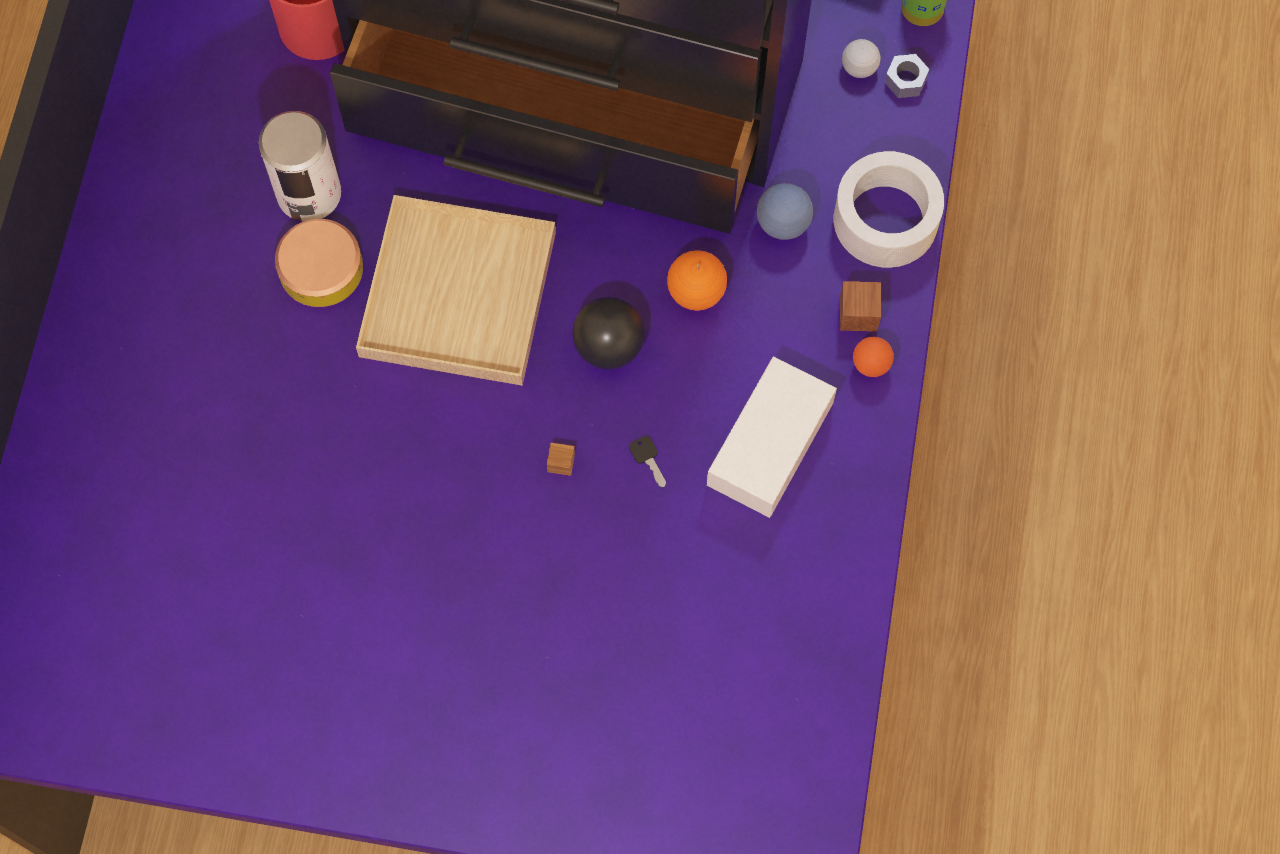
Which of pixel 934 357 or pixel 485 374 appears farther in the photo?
pixel 934 357

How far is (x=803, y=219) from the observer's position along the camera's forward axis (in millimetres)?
2177

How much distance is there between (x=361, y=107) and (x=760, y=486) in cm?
55.4

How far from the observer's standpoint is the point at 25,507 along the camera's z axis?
6.952 feet

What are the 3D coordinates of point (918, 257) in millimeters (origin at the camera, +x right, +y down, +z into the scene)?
(282, -172, 2210)

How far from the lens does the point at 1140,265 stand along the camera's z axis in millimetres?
2894

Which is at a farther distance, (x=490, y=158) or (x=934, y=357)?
(x=934, y=357)

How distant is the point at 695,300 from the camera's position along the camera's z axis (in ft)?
7.060

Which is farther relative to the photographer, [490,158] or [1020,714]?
[1020,714]

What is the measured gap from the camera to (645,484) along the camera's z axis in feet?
6.982

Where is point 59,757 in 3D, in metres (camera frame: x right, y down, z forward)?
(-0.542, 0.309, 2.035)

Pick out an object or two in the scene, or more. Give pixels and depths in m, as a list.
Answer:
- block (560,459): 2.112 m

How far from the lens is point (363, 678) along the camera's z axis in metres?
2.061

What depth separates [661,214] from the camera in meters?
2.209

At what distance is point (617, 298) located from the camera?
2138 mm

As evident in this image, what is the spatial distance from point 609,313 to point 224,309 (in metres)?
0.396

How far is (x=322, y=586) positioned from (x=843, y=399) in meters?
0.542

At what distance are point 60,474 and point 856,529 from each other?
30.65 inches
